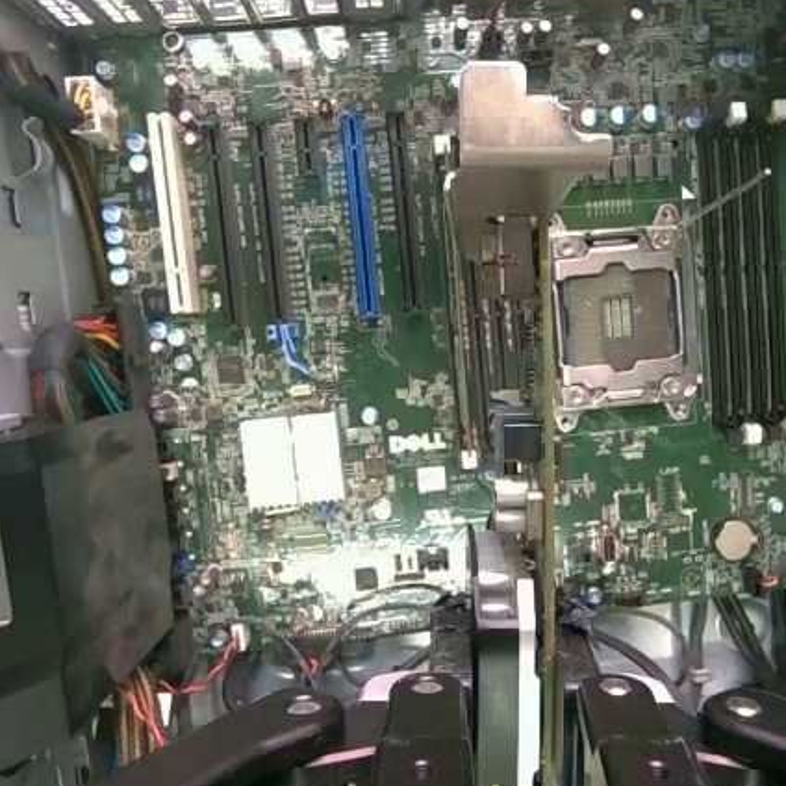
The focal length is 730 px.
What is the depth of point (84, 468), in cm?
25.0
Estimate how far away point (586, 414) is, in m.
0.351
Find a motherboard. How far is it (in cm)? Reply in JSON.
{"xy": [336, 360], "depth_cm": 34.0}
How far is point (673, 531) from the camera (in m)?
0.361
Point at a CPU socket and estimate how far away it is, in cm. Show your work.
Location: (625, 282)
Opposite edges: (619, 229), (630, 405)
Size in pixels = √((630 - 619)² + (405 - 229)²) = 176 px
Physical size ≈ 8.3 cm
Depth = focal length × physical size / size in pixels = 730 × 8.3 / 176 = 34.4 cm
